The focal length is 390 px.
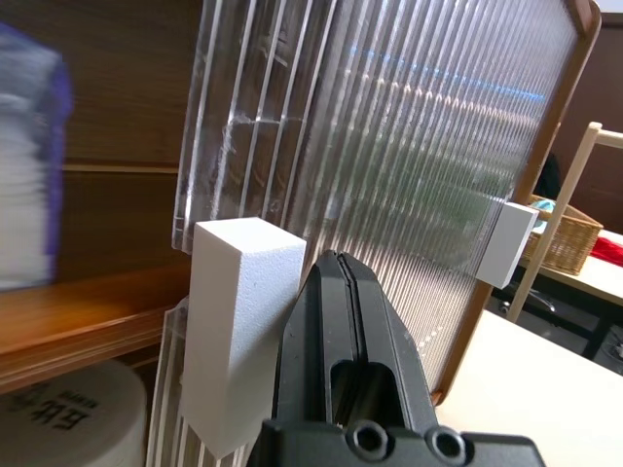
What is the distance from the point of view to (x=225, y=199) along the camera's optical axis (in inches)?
3.98

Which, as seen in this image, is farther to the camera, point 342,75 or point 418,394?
point 342,75

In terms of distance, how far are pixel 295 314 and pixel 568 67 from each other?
27.5 centimetres

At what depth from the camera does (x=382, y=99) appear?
11.7 centimetres

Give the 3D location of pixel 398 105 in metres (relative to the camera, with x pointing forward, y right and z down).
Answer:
(0.124, 0.029, -0.042)

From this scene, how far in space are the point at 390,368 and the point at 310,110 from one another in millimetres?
64

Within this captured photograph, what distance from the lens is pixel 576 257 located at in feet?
3.281

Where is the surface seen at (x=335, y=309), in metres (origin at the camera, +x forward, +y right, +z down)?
(0.077, 0.005, 0.015)

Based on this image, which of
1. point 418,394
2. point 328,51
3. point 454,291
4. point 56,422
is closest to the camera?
point 418,394

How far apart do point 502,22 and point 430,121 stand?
55 millimetres

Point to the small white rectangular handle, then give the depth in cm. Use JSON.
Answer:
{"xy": [238, 331], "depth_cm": 8.1}

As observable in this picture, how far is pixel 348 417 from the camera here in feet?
0.233

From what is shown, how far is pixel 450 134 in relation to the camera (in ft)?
0.522

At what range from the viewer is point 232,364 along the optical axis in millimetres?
83

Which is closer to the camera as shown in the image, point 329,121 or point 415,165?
point 329,121

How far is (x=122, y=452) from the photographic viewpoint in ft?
0.389

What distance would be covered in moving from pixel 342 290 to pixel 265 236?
0.021 m

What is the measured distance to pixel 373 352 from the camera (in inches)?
2.70
